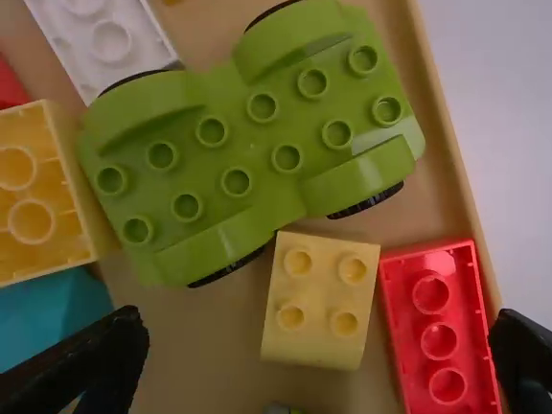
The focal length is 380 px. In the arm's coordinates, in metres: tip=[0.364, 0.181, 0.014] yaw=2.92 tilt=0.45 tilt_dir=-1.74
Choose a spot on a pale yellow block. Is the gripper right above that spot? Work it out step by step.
Pale yellow block: at (320, 300)
Spot straight below the gripper: (318, 305)
Gap right in the image: about 0.001 m
Gap up in the image: about 0.002 m
Image right, in the arm's axes = (cos(yaw), sin(yaw)) = (cos(2.92), sin(2.92)) = (-0.976, 0.220)
Image up, in the arm's axes = (-sin(yaw), cos(yaw)) = (-0.220, -0.976)
Move = gap right * image right + gap up * image up = 0.001 * (-0.976, 0.220) + 0.002 * (-0.220, -0.976) = (-0.001, -0.002) m
Goal = tip + move = (0.364, 0.181) + (-0.001, -0.002) = (0.363, 0.179) m
Distance to move = sqrt((-0.001)^2 + (-0.002)^2) = 0.002 m
Lined up (within 0.02 m)? 0.002 < 0.02, so yes
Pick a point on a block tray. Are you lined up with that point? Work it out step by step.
Block tray: at (201, 337)
Spot straight below the gripper: (318, 305)
Gap right in the image: about -0.042 m
Gap up in the image: about -0.017 m
Image right, in the arm's axes = (cos(yaw), sin(yaw)) = (cos(2.92), sin(2.92)) = (-0.976, 0.220)
Image up, in the arm's axes = (-sin(yaw), cos(yaw)) = (-0.220, -0.976)
Move = gap right * image right + gap up * image up = -0.042 * (-0.976, 0.220) + (-0.017) * (-0.220, -0.976) = (0.045, 0.007) m
Goal = tip + move = (0.364, 0.181) + (0.045, 0.007) = (0.409, 0.188) m
Distance to move = sqrt(0.045^2 + 0.007^2) = 0.046 m
Lined up (within 0.02 m)? 0.046 >= 0.02, so no
